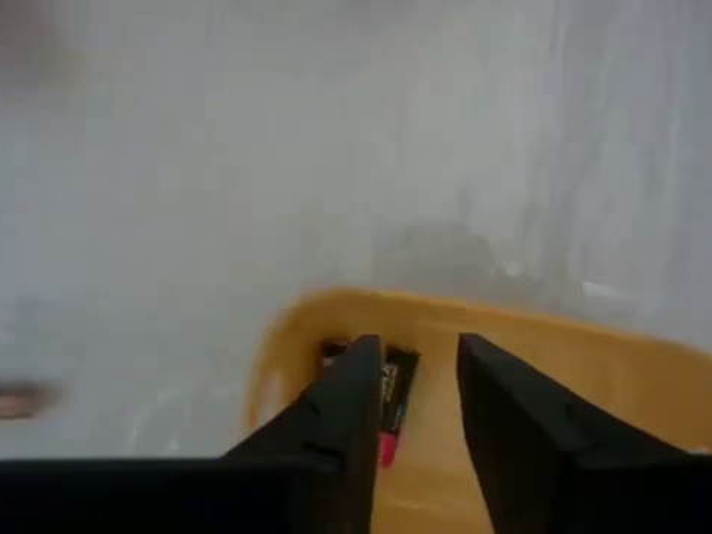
The z-distance from the camera to the battery seen at <395, 404> is 0.21 metres.
The actual distance between point <700, 269> and point <163, 95> is close to 0.25 metres.
The range from the camera to point <163, 95> is 0.22 metres.
Point <608, 287> appears at a camera distance of 0.20 metres.
The distance from the camera to point <101, 163> is 0.23 metres.
Point <254, 45> appears at a camera distance of 0.22 metres.
Point <198, 184> lies at roughly 0.22 metres from the camera.
